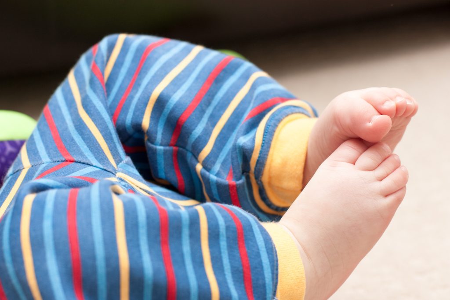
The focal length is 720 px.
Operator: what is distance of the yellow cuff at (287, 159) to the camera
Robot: 43.1 centimetres.
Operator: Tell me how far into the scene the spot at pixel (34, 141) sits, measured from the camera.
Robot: 43.2 centimetres.
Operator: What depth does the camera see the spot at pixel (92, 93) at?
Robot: 44.9 centimetres.
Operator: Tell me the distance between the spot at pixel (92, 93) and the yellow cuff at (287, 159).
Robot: 12.8 centimetres.
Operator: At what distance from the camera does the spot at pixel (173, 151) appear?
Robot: 45.1 centimetres.
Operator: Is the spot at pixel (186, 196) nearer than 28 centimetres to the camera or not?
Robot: No.
